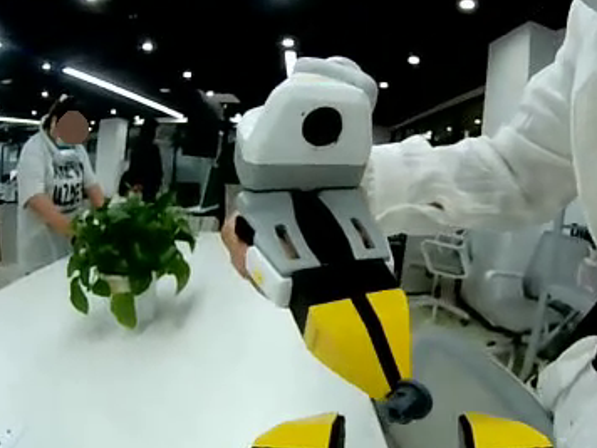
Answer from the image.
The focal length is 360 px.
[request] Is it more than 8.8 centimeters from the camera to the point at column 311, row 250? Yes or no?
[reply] yes
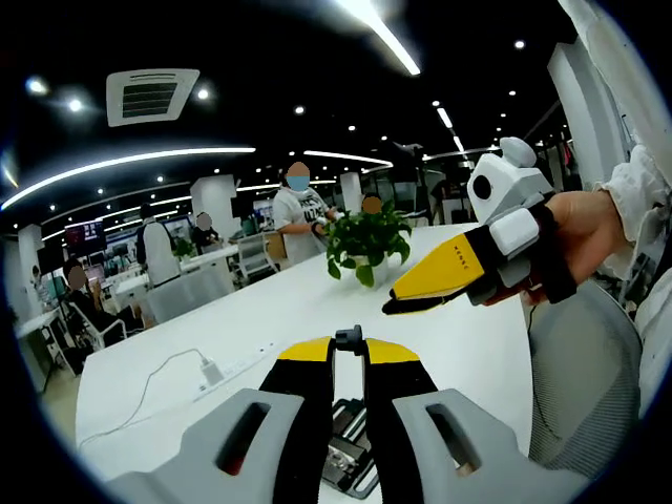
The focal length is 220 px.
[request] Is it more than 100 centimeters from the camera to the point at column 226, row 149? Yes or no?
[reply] yes
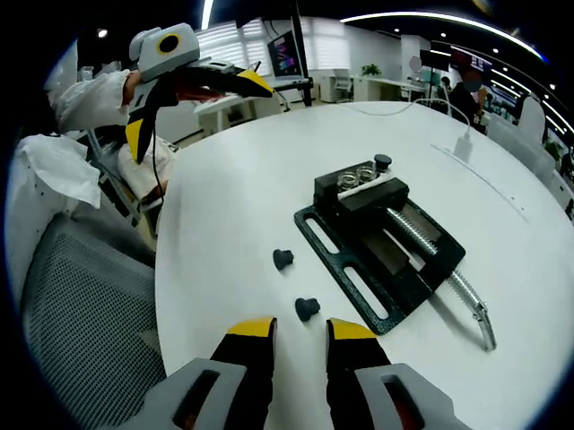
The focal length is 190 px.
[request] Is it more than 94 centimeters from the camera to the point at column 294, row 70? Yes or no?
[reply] no
